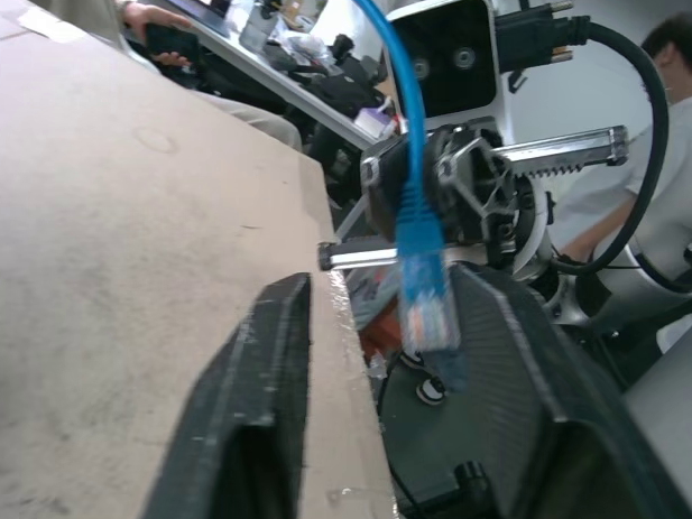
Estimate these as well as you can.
What is the distance between the camera and the spot at (122, 457)? (in mm) Digits only.
202
Tell me the distance from the viewpoint to the spot at (12, 429). (in mm) Digits only.
190
Report the depth value at the spot at (441, 11). (in mm) Digits only.
173
Depth estimate for the spot at (377, 187), please. (in mm) Digits only.
119
Looking at this photo, is the spot at (560, 161) or the spot at (188, 309) farther from where the picture was taken?
spot at (188, 309)
Find the distance between the spot at (122, 457) and the spot at (12, 429). (in mm) Digits only.
47
